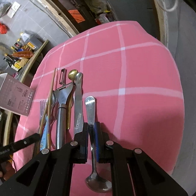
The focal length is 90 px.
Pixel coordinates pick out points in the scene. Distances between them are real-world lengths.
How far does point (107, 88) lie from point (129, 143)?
0.086 metres

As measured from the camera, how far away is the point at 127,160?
63 millimetres

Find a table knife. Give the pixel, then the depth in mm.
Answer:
(78,105), 157 mm

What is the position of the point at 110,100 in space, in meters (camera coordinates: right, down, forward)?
(0.017, 0.004, 0.130)

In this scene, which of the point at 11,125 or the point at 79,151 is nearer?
the point at 79,151

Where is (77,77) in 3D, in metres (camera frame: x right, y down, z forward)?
(-0.045, -0.046, 0.196)

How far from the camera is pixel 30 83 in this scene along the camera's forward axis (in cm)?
60.4

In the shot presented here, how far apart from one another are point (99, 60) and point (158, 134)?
17.0 centimetres

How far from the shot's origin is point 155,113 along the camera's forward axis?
97 millimetres

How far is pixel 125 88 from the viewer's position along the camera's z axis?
0.126 metres

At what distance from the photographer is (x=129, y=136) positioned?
99 millimetres

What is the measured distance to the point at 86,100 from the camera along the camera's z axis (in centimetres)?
14.7

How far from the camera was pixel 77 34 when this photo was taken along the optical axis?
61.2 centimetres

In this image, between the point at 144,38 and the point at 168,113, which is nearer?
the point at 168,113

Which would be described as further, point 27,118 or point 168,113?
point 27,118

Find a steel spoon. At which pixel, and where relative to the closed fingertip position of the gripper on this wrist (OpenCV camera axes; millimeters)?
[91,111], offset (1, -22, 7)

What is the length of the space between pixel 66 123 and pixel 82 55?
0.169 meters

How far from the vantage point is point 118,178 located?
0.129 feet

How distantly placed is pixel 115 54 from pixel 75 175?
9.07 inches
